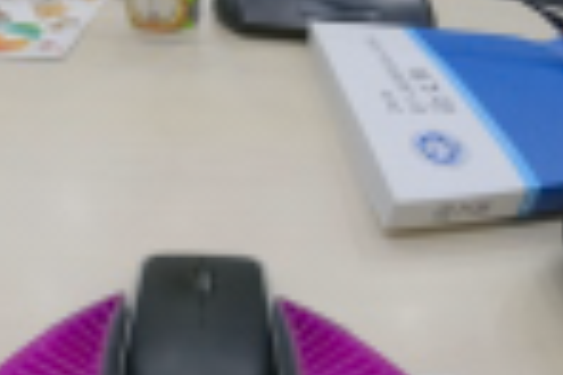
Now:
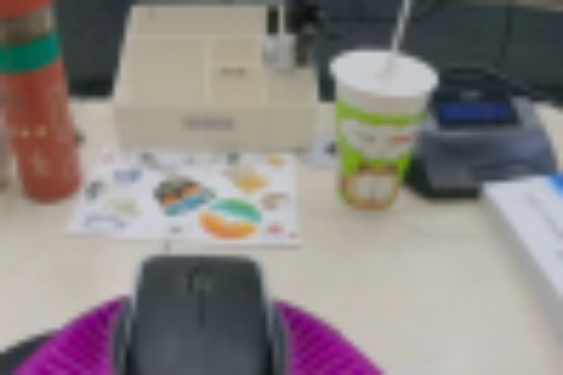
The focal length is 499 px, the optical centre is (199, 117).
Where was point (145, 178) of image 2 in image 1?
out of view
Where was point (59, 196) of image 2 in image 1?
out of view
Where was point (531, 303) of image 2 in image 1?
[336, 151]
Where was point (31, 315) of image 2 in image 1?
out of view
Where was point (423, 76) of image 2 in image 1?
out of view
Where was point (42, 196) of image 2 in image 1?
out of view
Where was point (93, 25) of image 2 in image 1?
out of view
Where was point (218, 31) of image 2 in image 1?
out of view
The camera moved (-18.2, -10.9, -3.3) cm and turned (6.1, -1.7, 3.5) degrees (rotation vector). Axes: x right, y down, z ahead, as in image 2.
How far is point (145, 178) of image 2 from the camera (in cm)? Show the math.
Same point in image 1: out of view, so can't triangulate
Depth by eye: about 50.7 cm
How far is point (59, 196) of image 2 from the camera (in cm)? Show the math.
Same point in image 1: out of view, so can't triangulate
Depth by eye: about 47.7 cm
